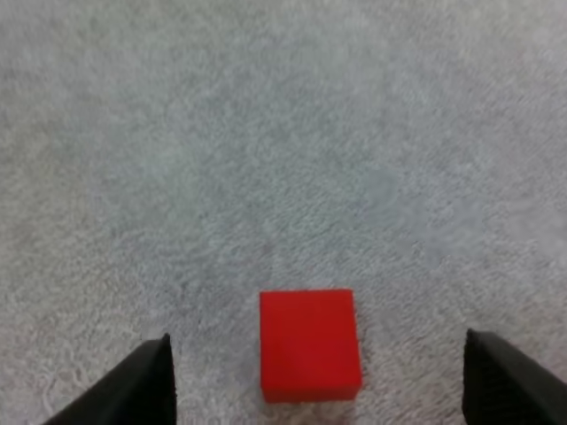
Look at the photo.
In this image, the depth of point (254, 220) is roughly 0.281 meters.
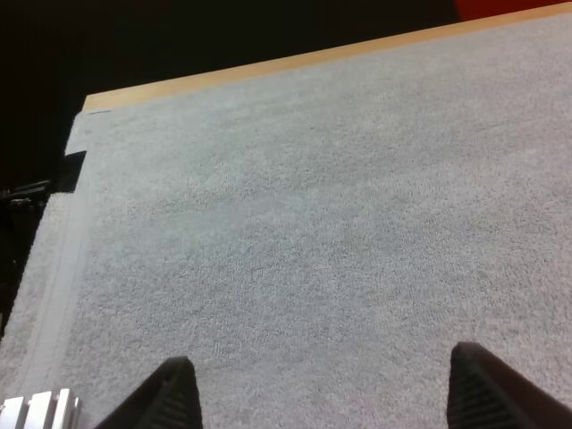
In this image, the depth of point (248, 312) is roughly 0.396 meters.
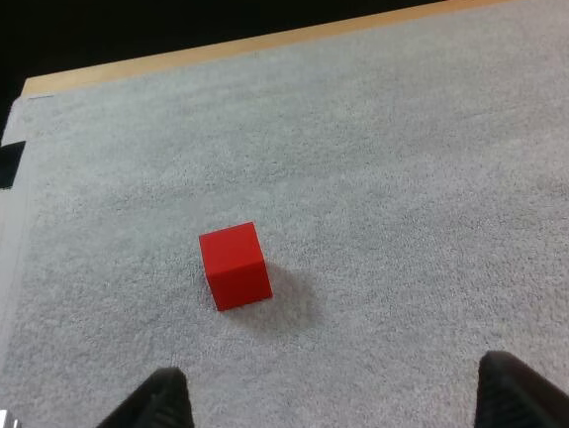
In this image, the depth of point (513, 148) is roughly 0.486 meters.
